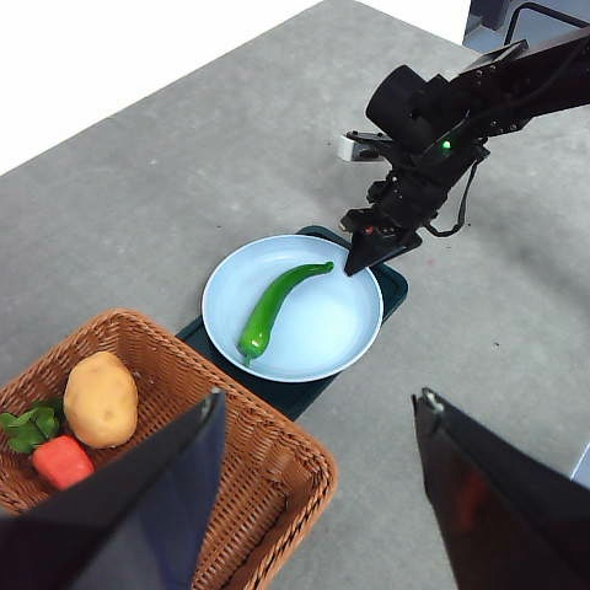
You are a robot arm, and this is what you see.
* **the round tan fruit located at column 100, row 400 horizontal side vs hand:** left
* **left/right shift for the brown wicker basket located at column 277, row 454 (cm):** left by 4.1
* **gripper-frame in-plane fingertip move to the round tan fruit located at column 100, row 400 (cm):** left by 19.6; down by 18.7
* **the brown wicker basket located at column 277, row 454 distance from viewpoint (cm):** 50.7
